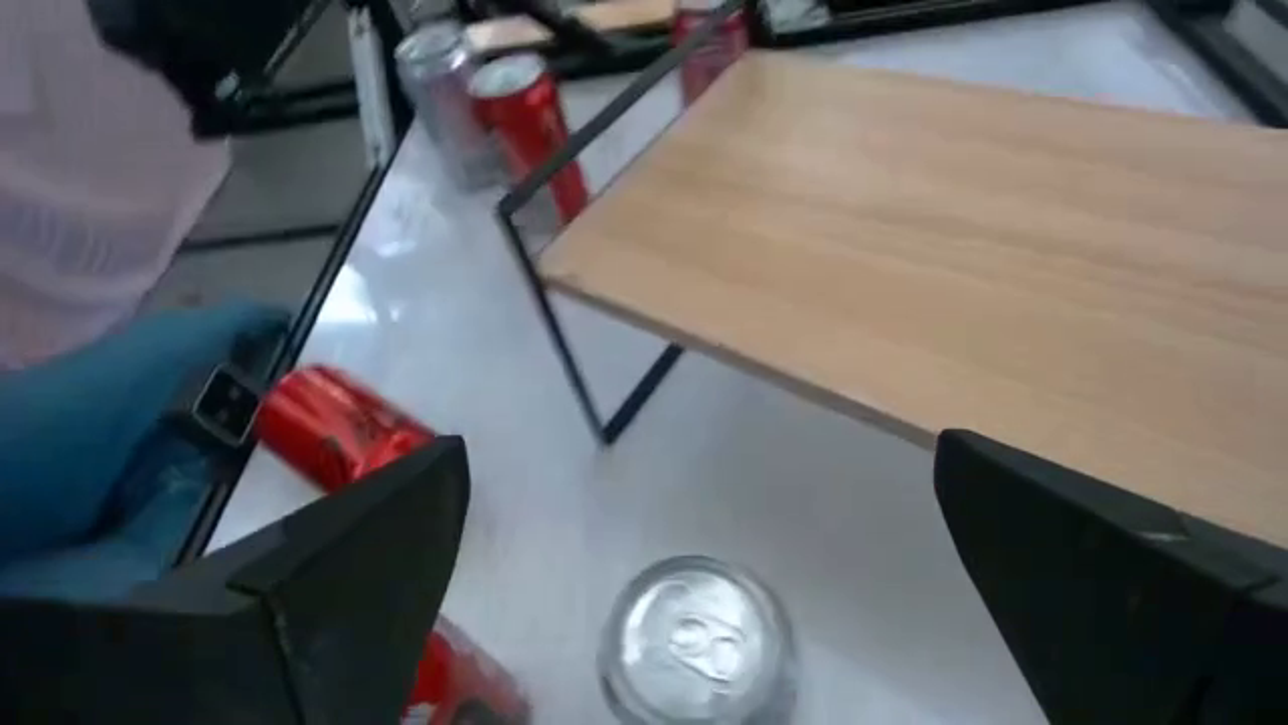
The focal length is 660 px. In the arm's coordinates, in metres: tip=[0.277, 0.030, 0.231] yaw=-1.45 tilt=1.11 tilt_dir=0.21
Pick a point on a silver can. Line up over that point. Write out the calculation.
Silver can: at (695, 645)
Spot straight below the gripper: (753, 684)
Offset right in the picture ≈ -0.017 m
Offset up in the picture ≈ 0.012 m
Picture right, in the arm's axes = (cos(yaw), sin(yaw)) = (cos(-1.45), sin(-1.45)) = (0.121, -0.993)
Picture up, in the arm's axes = (-sin(yaw), cos(yaw)) = (0.993, 0.121)
Move = offset right × picture right + offset up × picture up = -0.017 × (0.121, -0.993) + 0.012 × (0.993, 0.121) = (0.010, 0.018) m
Goal = tip + move = (0.277, 0.030) + (0.010, 0.018) = (0.287, 0.048) m
Length of the move = √(0.010² + 0.018²) = 0.021 m
Lined up to begin with (within 0.02 m)? 0.021 ≥ 0.02, so no
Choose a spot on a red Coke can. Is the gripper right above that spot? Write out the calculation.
Red Coke can: at (333, 429)
Spot straight below the gripper: (753, 684)
Offset right in the picture ≈ -0.215 m
Offset up in the picture ≈ 0.155 m
Picture right, in the arm's axes = (cos(yaw), sin(yaw)) = (cos(-1.45), sin(-1.45)) = (0.121, -0.993)
Picture up, in the arm's axes = (-sin(yaw), cos(yaw)) = (0.993, 0.121)
Move = offset right × picture right + offset up × picture up = -0.215 × (0.121, -0.993) + 0.155 × (0.993, 0.121) = (0.128, 0.232) m
Goal = tip + move = (0.277, 0.030) + (0.128, 0.232) = (0.405, 0.262) m
Length of the move = √(0.128² + 0.232²) = 0.265 m
Lined up (within 0.02 m)? 0.265 ≥ 0.02, so no
